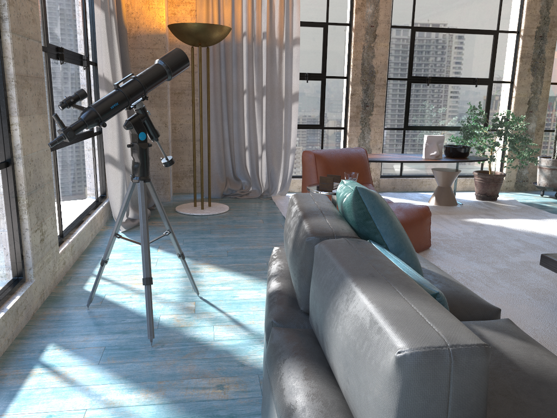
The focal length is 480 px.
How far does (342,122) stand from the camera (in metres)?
6.15

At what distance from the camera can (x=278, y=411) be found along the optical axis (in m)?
1.39

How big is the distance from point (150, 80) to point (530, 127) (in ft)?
18.8

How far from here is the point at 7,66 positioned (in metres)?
2.37

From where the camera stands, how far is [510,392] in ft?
4.37

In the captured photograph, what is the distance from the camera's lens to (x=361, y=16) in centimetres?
580

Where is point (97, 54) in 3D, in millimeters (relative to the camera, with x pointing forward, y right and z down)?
(3707, -1390, -1185)

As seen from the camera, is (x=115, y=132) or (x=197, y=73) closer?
(x=115, y=132)

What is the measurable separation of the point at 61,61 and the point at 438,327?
3295mm

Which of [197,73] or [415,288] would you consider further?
[197,73]

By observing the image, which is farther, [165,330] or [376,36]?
[376,36]

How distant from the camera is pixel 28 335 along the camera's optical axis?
93.4 inches

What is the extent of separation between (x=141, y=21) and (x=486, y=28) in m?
4.24

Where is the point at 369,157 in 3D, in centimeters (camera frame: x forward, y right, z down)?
(542, 102, -58)

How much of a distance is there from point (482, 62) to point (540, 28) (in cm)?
82

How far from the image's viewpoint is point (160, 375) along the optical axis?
2.06 metres

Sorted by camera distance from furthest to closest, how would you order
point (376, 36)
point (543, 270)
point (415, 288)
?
point (376, 36) > point (543, 270) > point (415, 288)

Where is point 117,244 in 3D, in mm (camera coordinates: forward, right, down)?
(3847, -1286, 284)

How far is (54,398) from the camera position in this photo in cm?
189

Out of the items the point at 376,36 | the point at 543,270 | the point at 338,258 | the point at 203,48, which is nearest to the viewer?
the point at 338,258

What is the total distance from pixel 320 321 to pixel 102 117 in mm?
1402

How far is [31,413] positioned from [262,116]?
14.6ft

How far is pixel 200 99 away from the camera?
188 inches
